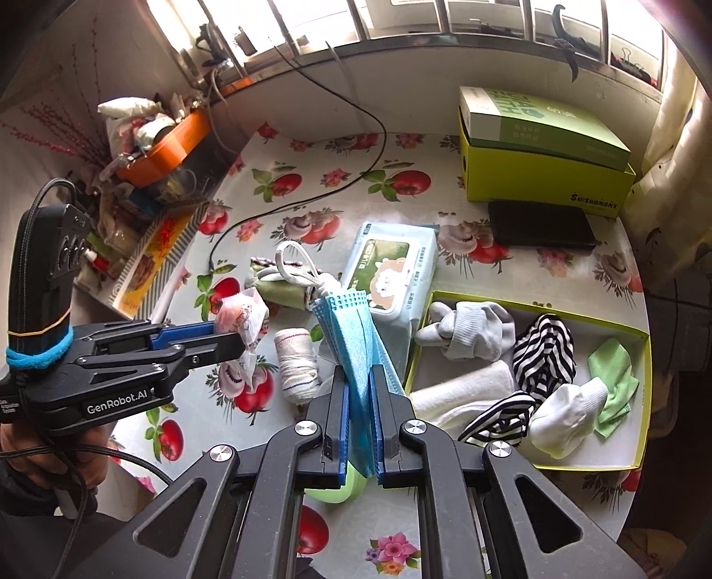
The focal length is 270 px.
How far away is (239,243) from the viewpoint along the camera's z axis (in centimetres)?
45.5

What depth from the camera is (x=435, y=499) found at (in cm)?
5.1

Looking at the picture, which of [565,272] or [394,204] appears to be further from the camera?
[394,204]

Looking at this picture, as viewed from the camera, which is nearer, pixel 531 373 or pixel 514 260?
pixel 531 373

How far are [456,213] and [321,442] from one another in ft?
1.192

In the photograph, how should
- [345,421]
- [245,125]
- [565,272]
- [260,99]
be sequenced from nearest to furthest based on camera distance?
1. [345,421]
2. [565,272]
3. [260,99]
4. [245,125]

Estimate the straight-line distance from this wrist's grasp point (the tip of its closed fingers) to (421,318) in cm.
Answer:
14.6

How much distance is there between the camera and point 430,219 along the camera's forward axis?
0.365m

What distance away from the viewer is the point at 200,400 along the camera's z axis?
33.2 cm

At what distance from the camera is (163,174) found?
0.472 meters

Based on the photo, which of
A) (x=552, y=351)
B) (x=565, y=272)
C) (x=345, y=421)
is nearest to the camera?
(x=345, y=421)

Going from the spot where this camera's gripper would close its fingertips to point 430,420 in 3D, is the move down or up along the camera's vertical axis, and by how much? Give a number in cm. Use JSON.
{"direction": "down", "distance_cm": 7.3}

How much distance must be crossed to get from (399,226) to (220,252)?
341 millimetres

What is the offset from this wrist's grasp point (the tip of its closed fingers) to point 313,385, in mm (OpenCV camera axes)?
(-45, 49, 140)

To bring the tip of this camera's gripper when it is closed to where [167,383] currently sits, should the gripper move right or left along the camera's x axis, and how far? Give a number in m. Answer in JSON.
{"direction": "left", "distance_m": 0.091}

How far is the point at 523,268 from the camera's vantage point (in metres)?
0.292

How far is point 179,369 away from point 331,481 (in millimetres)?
104

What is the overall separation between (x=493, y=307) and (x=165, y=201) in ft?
2.677

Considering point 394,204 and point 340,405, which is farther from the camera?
point 394,204

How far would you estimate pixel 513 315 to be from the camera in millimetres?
250

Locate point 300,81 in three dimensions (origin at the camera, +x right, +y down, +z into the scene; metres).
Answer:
(-0.108, -0.435, 0.402)

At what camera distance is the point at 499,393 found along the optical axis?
21.9 centimetres

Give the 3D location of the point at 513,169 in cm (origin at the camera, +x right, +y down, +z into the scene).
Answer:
(20.9, -17.7, 28.7)

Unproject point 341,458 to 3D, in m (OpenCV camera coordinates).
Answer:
(-0.004, 0.047, 0.072)

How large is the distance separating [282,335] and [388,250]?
0.144 metres

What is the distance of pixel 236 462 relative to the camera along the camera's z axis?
64 mm

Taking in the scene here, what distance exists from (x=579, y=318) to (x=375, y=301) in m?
0.219
